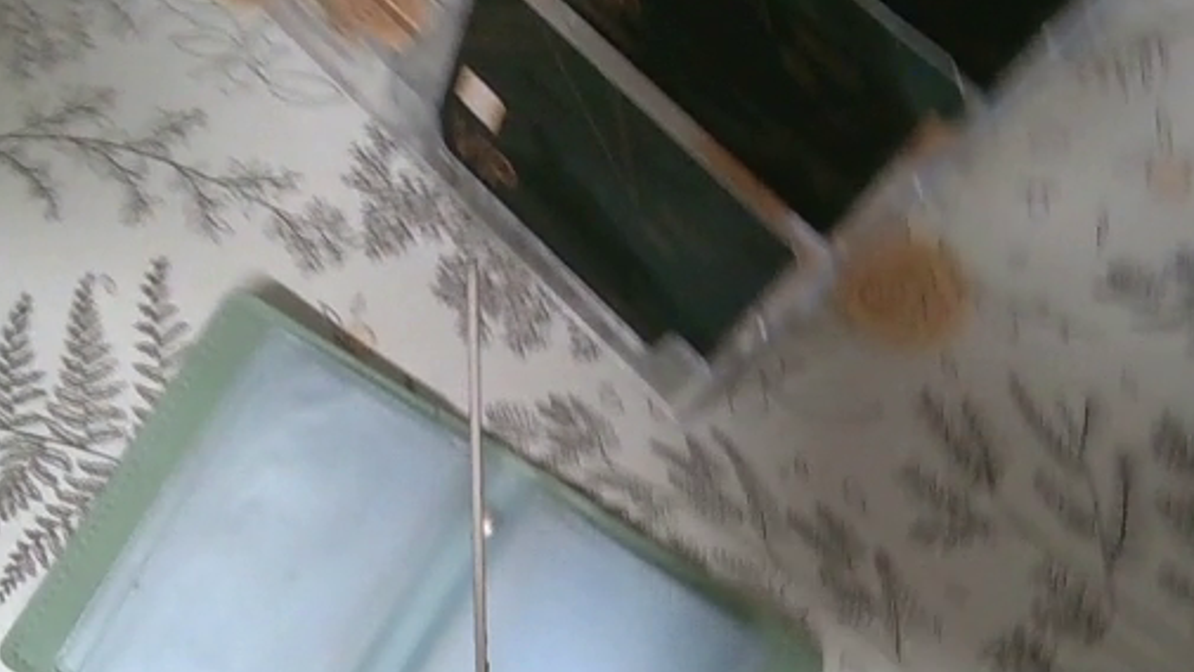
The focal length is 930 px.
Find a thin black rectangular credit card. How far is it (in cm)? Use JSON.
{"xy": [566, 150], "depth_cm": 19.1}
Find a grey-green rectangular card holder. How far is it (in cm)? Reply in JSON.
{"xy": [251, 606], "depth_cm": 21.7}
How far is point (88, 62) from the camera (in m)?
0.245
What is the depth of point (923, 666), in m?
0.197
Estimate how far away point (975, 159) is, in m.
0.212
